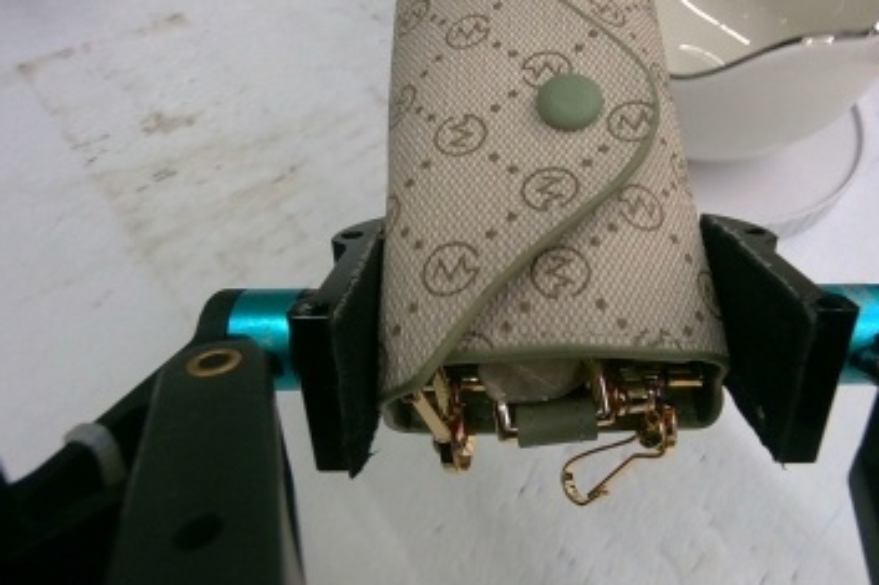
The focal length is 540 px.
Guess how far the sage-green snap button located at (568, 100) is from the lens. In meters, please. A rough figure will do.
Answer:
That's 0.09 meters.
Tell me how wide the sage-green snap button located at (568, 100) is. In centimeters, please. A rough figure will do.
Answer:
1 centimeter
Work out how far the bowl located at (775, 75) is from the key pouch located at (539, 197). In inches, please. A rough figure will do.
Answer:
They're about 5 inches apart.
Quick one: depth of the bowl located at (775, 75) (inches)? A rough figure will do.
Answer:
Somewhere near 6 inches.
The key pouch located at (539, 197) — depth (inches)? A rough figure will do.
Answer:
I'd estimate 3 inches.
